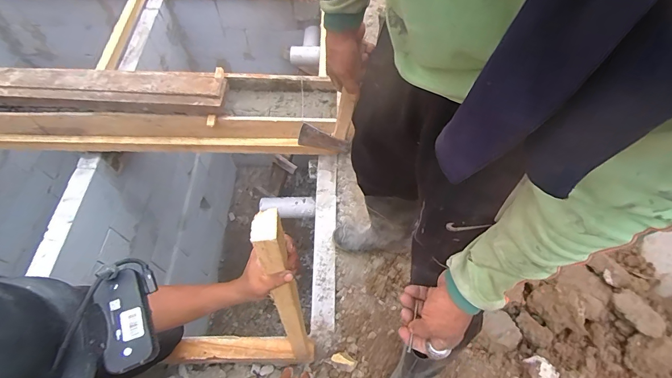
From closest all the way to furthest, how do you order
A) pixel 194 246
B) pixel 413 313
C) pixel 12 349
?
1. pixel 12 349
2. pixel 413 313
3. pixel 194 246

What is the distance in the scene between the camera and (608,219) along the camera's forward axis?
29.9cm

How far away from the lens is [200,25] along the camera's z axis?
1.89 m

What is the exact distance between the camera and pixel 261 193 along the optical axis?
9.019 feet

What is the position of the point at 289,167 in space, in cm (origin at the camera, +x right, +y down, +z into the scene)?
(-31.4, -14.3, 239.0)

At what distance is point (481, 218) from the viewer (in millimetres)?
477

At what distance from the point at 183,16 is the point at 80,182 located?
97.7 cm

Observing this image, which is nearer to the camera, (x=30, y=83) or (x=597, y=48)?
(x=597, y=48)

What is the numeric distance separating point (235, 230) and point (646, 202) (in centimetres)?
254.3

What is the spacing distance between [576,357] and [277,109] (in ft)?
3.85

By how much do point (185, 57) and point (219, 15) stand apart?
0.28 m

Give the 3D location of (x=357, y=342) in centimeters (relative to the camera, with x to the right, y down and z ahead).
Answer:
(6.2, 43.3, 100.6)

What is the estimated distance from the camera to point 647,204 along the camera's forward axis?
267mm

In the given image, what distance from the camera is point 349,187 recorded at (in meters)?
1.28

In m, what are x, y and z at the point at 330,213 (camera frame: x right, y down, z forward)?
(-0.018, 0.082, 1.216)

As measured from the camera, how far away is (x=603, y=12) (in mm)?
159

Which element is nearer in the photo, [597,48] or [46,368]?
[597,48]

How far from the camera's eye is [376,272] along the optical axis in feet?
3.71

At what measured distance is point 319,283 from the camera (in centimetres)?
110.3

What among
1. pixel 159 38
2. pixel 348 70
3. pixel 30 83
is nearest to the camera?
pixel 348 70

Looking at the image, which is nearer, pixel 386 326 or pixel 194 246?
pixel 386 326

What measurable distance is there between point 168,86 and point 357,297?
922 millimetres

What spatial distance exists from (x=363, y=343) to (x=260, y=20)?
5.552 feet
